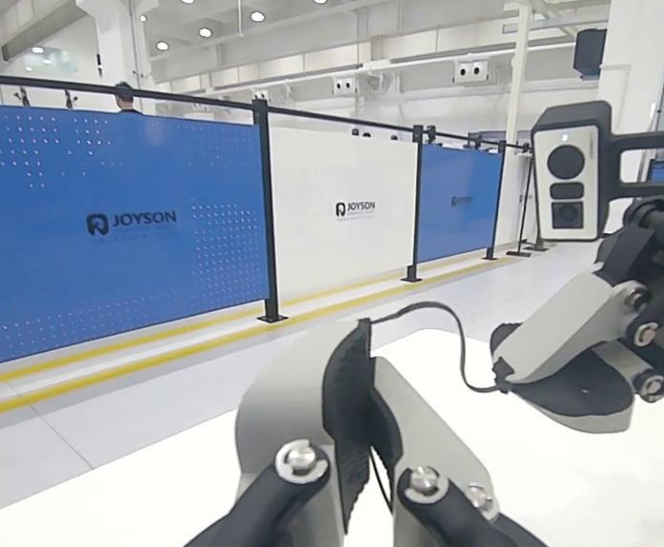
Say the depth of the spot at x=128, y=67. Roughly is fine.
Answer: From where the picture was taken, the spot at x=128, y=67 is about 5.2 meters away.
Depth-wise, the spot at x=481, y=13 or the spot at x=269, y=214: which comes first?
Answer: Of the spot at x=481, y=13 and the spot at x=269, y=214, nearest the camera position is the spot at x=269, y=214.
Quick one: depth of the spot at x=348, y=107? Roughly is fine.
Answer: The spot at x=348, y=107 lies at roughly 5.9 meters from the camera.
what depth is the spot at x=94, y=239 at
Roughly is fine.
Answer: In camera coordinates, the spot at x=94, y=239 has a depth of 1.9 meters.
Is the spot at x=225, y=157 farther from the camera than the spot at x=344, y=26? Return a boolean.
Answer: false
